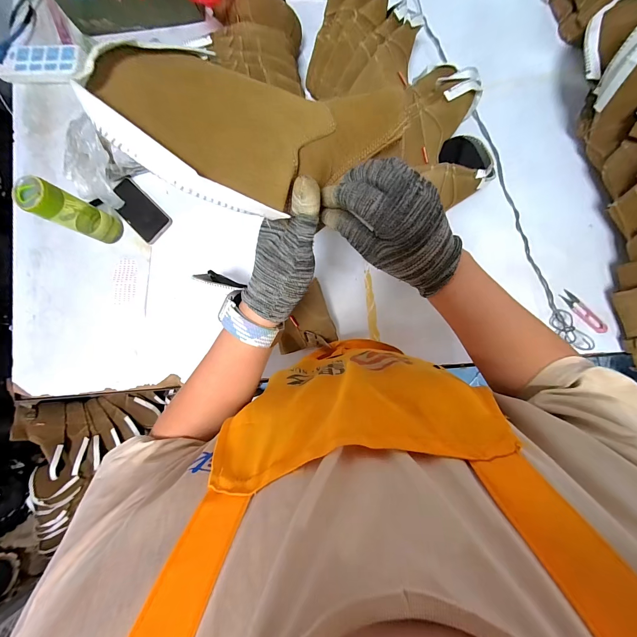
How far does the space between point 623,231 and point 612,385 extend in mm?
452

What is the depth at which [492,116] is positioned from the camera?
2.120ft

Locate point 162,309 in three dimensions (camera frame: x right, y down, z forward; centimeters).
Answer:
(-35.5, -2.0, 68.9)

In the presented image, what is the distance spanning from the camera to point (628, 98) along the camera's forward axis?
47.8 cm

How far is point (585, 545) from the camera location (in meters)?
0.141

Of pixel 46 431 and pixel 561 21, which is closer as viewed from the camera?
pixel 561 21

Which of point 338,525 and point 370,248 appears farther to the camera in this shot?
point 370,248

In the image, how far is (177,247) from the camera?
2.278ft

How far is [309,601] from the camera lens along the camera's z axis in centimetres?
13.8

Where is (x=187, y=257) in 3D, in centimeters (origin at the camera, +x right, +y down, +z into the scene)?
(-30.3, -14.0, 69.8)

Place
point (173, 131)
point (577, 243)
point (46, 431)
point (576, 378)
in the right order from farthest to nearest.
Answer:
point (46, 431)
point (577, 243)
point (576, 378)
point (173, 131)

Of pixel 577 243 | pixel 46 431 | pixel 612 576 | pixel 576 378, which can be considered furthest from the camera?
pixel 46 431

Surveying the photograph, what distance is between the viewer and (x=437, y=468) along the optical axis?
0.630ft

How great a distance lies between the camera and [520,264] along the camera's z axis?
0.598 m

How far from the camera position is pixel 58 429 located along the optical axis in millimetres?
1267

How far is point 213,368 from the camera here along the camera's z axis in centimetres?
30.7

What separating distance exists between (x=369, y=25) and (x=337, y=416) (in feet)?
2.226

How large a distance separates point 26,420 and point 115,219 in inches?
41.39

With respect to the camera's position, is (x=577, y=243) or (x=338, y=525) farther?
(x=577, y=243)

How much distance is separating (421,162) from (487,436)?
0.485m

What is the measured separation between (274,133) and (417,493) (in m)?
0.271

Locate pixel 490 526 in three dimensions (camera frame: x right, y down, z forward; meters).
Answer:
(0.088, 0.106, 0.155)

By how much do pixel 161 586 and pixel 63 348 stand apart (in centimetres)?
75.2
